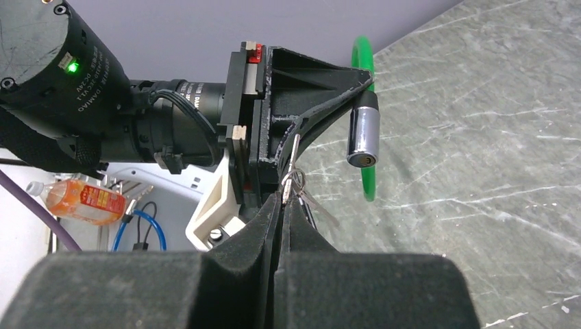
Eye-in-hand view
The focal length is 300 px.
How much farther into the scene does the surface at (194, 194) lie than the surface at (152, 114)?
10 inches
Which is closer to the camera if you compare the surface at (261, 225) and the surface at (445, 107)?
The surface at (261, 225)
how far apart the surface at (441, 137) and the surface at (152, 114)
18 inches
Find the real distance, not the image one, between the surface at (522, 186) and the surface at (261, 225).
18 inches
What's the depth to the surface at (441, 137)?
19 inches
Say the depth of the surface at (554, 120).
17 inches
